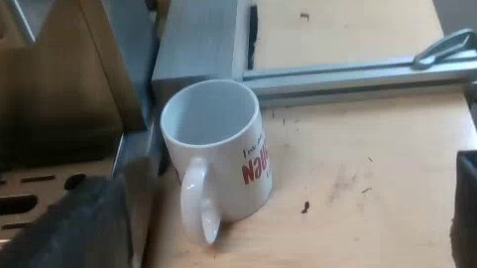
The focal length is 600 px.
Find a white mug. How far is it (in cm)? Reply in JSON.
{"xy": [217, 146], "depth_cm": 46.0}
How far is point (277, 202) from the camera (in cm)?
53.0
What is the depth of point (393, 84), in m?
0.61
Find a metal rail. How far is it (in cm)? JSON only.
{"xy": [368, 76], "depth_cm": 60.3}
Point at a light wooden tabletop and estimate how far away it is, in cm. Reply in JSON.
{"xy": [368, 161], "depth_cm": 55.5}
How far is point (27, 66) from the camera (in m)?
0.51
